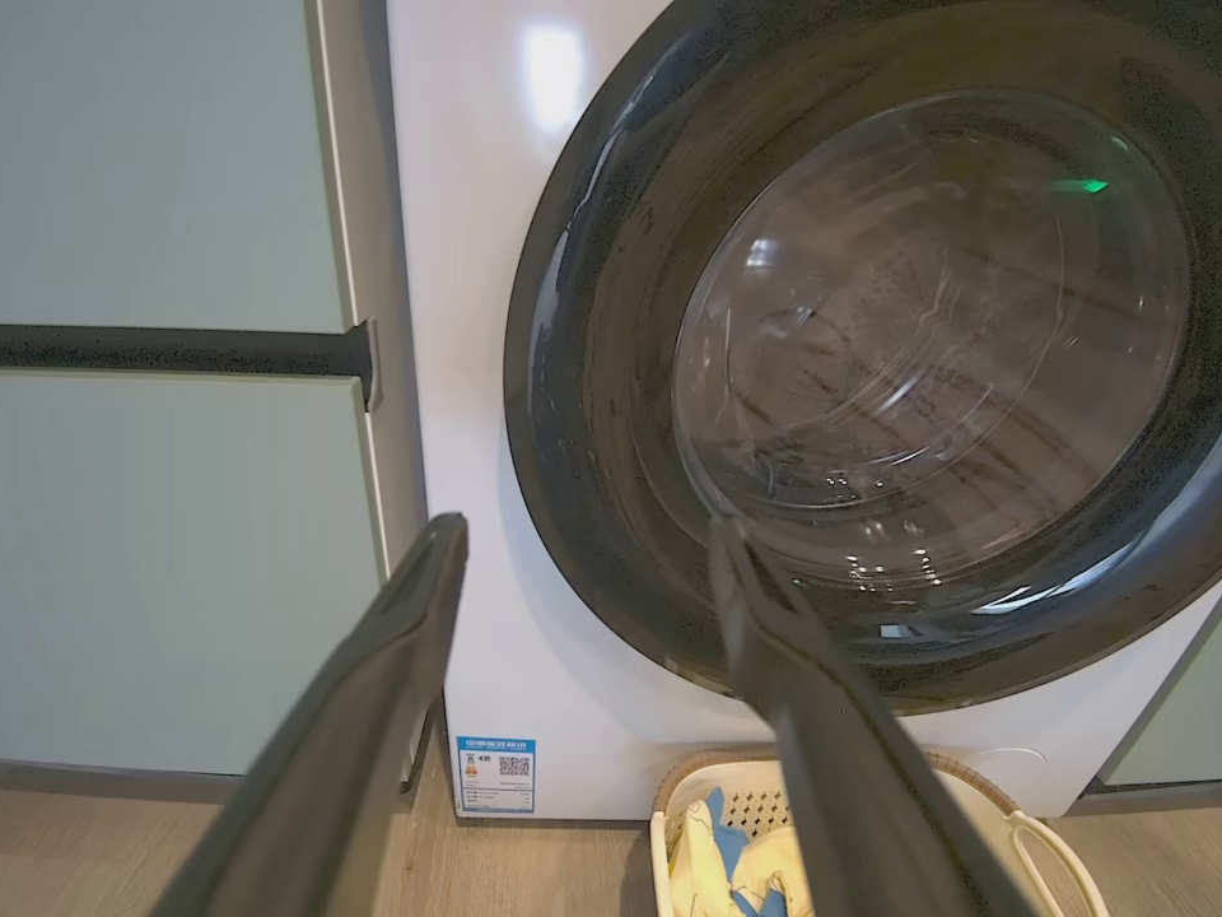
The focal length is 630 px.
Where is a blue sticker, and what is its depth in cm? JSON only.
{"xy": [497, 772], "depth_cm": 54.9}
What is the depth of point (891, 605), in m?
0.424
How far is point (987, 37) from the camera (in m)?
0.274
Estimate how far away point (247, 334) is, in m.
0.360
